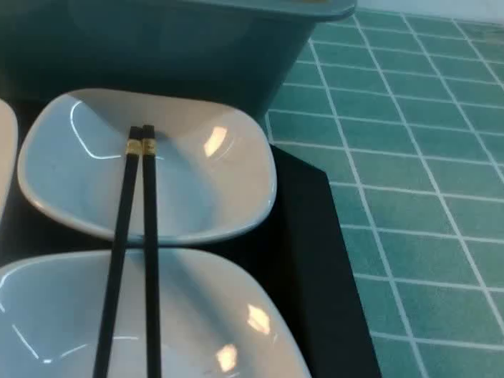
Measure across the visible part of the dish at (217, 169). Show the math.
Real span: about 12.3 cm
Opposite edges: (20, 154), (276, 184)
Apparent span = sqrt((276 - 20)^2 + (184 - 154)^2) = 258 px
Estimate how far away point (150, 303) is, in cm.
26.0
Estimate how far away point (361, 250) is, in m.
0.348
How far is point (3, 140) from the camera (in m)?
0.328
